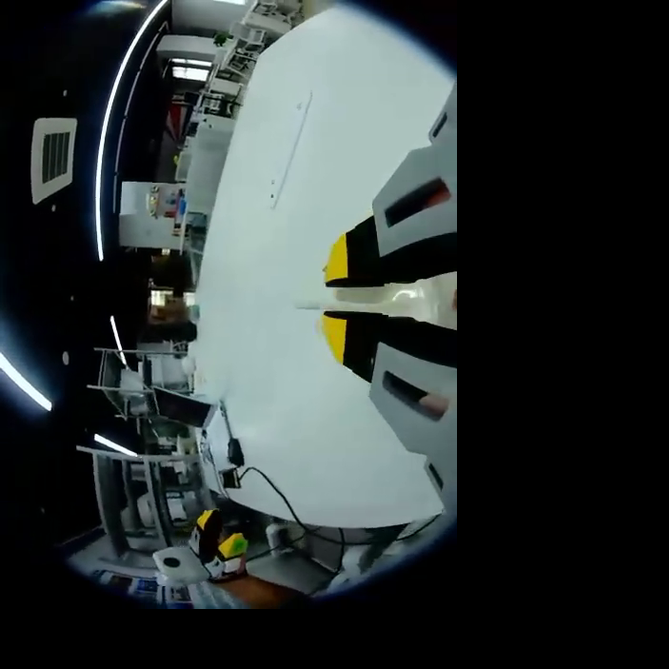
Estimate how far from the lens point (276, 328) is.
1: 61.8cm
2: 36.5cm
2: 36.5cm
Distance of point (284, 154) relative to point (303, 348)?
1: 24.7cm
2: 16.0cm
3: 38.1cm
3: 38.1cm
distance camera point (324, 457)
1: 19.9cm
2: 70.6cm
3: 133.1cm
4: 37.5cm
1: 19.9cm
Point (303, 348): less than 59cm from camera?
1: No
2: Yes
2: Yes
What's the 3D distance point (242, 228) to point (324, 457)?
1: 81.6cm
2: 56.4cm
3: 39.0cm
2: 56.4cm
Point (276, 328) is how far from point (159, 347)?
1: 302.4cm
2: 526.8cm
2: 526.8cm
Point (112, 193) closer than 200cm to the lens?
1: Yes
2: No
2: No
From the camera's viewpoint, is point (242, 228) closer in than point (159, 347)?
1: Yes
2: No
1: Yes
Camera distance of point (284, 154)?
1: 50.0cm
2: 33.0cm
2: 33.0cm
